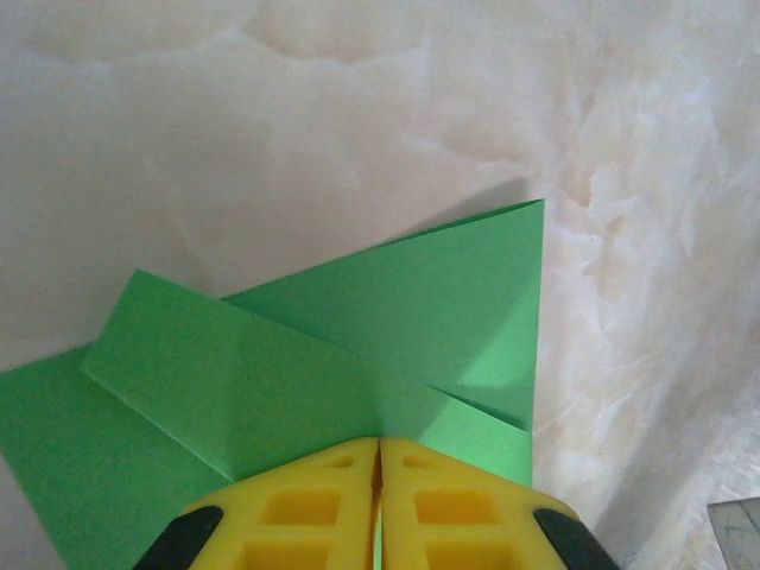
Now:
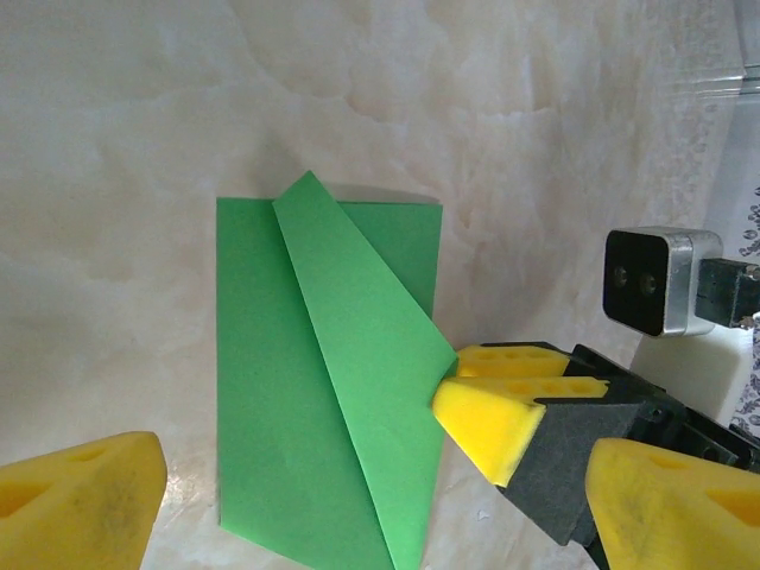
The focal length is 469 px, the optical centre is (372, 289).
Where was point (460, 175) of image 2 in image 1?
[564, 114]
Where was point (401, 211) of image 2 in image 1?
[445, 230]
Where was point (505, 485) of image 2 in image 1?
moved
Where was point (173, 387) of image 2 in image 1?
out of view
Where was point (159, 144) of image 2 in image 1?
out of view
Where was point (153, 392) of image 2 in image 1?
out of view
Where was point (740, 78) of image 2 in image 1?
out of view
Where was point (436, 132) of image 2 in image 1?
[502, 42]
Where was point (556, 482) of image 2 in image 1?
out of view
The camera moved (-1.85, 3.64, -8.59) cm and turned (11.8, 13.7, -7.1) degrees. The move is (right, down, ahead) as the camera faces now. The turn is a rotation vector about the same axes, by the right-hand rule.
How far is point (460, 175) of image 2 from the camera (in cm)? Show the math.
Match in image 1: (564, 114)
Lens distortion: small
Without the rotation = (564, 114) rotated by (-11.8, -13.7, 7.1) degrees = (449, 241)
Disparity in y = 241 − 175 = 66 px
Pixels from centre = 241 − 289 = -48 px
Depth = (focal length × move down − pixels from centre × move ahead) / disparity = (469 × 3.64 − (-48) × (-8.59)) / 66 = (1707.16 − 412.32) / 66 = 1294.84 / 66 = 19.6 cm
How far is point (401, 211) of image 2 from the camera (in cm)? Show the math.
Match in image 1: (445, 230)
Lens distortion: small
Without the rotation = (445, 230) rotated by (-11.8, -13.7, 7.1) degrees = (333, 330)
Disparity in y = 330 − 211 = 119 px
Pixels from centre = 330 − 289 = 41 px
Depth = (focal length × move down − pixels from centre × move ahead) / disparity = (469 × 3.64 − 41 × (-8.59)) / 119 = (1707.16 − (-352.19)) / 119 = 2059.35 / 119 = 17.3 cm
